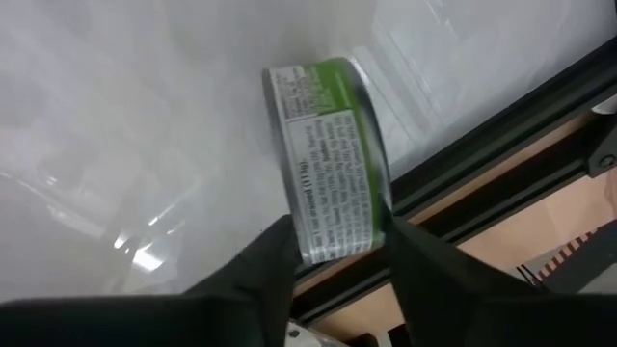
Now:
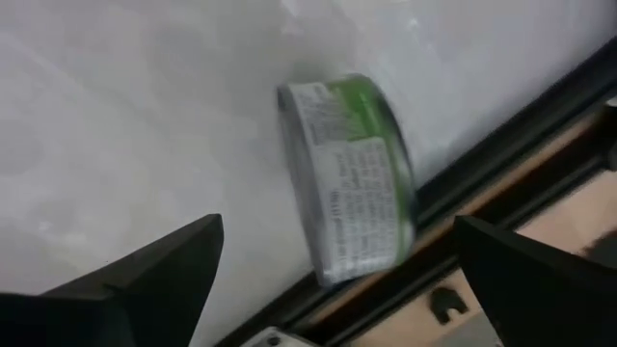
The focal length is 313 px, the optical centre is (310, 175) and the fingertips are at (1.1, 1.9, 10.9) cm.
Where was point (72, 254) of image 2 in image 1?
[76, 213]
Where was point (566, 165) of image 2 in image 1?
[546, 166]
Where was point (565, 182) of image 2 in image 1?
[544, 183]
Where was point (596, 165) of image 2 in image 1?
[576, 169]
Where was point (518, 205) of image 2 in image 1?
[495, 202]
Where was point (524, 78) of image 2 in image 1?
[511, 77]
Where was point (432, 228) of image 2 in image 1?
[408, 217]
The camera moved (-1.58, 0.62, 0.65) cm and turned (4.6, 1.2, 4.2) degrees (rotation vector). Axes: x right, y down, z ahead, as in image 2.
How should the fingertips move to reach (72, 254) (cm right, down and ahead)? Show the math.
Same point in image 1: (76, 213)
Lens distortion: small
Corrected for the turn = (76, 213) rotated by (-4.6, -1.2, -4.2) degrees = (66, 258)
Shift in x = 66 - 72 = -6 px, too small to triangulate
Estimated depth ≈ 18.5 cm
Right of the camera ≈ -14.2 cm
Down from the camera ≈ 4.8 cm
Offset = (right, down, depth) - fingertips = (-14.2, 4.8, 18.5) - (1.1, 1.9, 10.9) = (-15.3, 2.9, 7.6) cm
Is that point where the fingertips would close? no
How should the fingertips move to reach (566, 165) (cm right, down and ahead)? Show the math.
Same point in image 1: (546, 166)
Lens distortion: small
Corrected for the turn = (546, 166) rotated by (-4.6, -1.2, -4.2) degrees = (535, 174)
Shift in x = 535 - 566 = -31 px
Pixels from centre = 535 - 310 = 225 px
Depth = (focal length × move right - pixels from centre × move ahead) / shift = (313 × (-1.58) - 225 × 0.65) / (-31) = (-494.54 - 146.25) / (-31) = -640.79 / (-31) = 20.7 cm
Right of the camera ≈ 17.2 cm
Down from the camera ≈ -0.7 cm
Offset = (right, down, depth) - fingertips = (17.2, -0.7, 20.7) - (1.1, 1.9, 10.9) = (16.1, -2.6, 9.8) cm
Is that point where the fingertips would close? no
